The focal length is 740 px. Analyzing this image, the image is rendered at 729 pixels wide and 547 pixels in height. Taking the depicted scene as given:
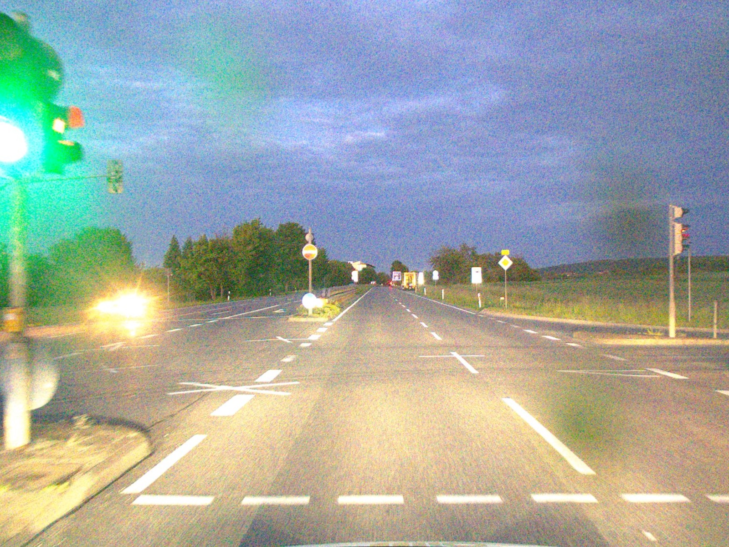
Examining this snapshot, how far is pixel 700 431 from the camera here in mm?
7860

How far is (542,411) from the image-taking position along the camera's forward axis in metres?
9.01

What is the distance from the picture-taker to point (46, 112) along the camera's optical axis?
6.12m

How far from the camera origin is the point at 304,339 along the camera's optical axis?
65.8ft

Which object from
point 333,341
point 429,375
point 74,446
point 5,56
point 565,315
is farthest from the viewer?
point 565,315

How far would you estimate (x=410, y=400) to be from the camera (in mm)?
9725

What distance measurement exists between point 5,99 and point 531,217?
122ft

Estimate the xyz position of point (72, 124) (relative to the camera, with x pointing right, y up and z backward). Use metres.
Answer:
(-2.45, 1.19, -6.25)

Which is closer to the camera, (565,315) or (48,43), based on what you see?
(48,43)

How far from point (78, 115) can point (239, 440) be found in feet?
10.6

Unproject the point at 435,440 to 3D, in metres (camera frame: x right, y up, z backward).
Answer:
(0.71, -1.60, -7.39)

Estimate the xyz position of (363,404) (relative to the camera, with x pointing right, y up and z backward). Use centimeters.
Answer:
(-1, -161, -948)

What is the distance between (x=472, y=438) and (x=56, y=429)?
3986mm

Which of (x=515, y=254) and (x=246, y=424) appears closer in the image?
(x=246, y=424)

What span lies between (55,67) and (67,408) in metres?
4.30

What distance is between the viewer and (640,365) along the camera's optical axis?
14510mm

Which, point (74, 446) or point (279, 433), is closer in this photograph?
point (74, 446)

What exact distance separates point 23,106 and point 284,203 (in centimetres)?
2446

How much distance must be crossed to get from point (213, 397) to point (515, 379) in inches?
198

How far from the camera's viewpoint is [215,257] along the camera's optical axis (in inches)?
3108

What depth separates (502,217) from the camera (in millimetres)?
41151

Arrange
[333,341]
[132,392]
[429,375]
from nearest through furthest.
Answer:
[132,392]
[429,375]
[333,341]

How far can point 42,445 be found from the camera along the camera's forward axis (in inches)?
247
